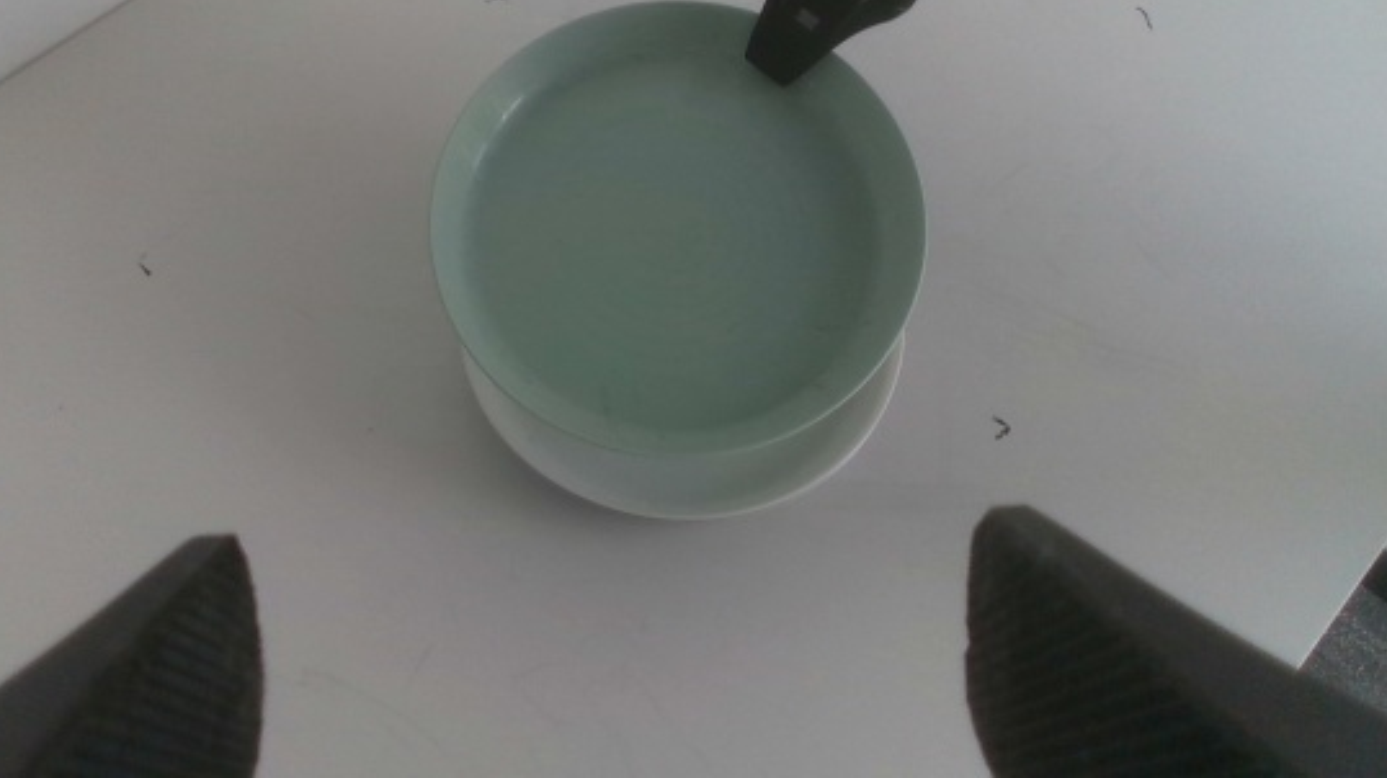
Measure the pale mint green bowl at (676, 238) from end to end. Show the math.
Real span ≈ 20.1 cm
Endpoints: (610, 509), (732, 6)
Apparent span = √((732 − 610)² + (509 − 6)²) = 518 px
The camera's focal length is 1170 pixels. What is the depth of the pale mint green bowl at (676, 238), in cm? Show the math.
Distance from the camera = focal length × real span ÷ apparent span = 1170 × 20.1 ÷ 518 = 45.4 cm
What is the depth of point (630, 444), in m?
0.391
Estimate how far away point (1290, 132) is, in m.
0.562
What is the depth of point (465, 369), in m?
0.516
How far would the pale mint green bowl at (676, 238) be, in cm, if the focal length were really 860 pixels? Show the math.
Distance from the camera = focal length × real span ÷ apparent span = 860 × 20.1 ÷ 518 = 33.4 cm
